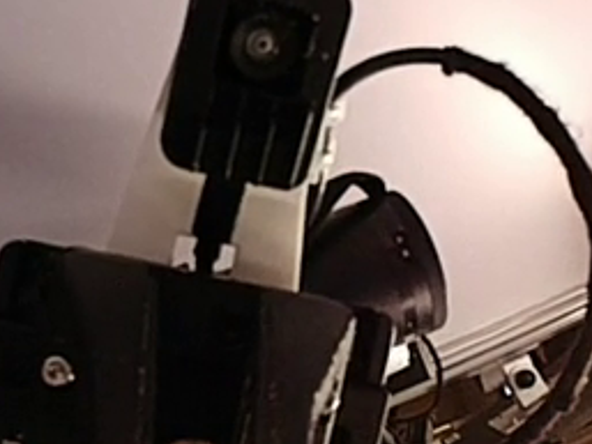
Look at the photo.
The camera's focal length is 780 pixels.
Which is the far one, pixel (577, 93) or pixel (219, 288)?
Pixel (577, 93).
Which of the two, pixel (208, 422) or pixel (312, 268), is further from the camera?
Looks like pixel (312, 268).
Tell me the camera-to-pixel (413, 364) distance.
It's about 51.1 cm away.
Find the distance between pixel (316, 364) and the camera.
I'd estimate 14.6 cm.
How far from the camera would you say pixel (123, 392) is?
I'd estimate 12.0 cm.
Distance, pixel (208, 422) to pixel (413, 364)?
It's about 35.3 cm.
